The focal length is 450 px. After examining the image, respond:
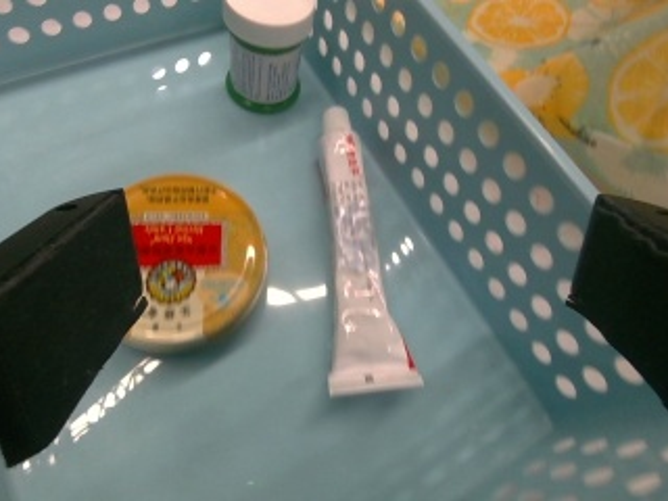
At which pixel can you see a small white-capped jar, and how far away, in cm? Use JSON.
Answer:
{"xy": [268, 53], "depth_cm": 20.0}

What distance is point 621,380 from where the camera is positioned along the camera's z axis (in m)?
0.15

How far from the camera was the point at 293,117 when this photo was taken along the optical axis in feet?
0.77

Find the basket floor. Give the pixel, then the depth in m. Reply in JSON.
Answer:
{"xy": [9, 126], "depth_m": 0.209}

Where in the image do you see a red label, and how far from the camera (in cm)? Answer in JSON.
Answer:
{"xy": [197, 259], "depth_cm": 17.0}

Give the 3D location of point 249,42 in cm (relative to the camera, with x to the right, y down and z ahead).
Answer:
(-3.7, -9.1, 19.5)

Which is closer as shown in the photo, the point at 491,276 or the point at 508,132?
the point at 508,132

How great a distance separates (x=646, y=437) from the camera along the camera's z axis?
13.3 centimetres

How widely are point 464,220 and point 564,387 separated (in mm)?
74

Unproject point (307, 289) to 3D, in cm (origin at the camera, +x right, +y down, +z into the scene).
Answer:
(-1.1, 1.7, 19.7)

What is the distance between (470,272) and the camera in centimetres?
19.7

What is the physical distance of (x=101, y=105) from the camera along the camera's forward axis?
0.725 ft

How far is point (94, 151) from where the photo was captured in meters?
0.21

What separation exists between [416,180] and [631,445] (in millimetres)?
126

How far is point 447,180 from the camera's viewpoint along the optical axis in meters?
0.19

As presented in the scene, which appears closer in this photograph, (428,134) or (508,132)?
(508,132)

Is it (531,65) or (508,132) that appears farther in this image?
(531,65)

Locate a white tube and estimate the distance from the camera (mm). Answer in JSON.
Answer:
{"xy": [364, 282], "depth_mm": 182}

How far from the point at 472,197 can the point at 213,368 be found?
0.401ft

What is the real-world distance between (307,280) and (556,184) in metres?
0.10

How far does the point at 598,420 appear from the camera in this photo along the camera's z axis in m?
0.16
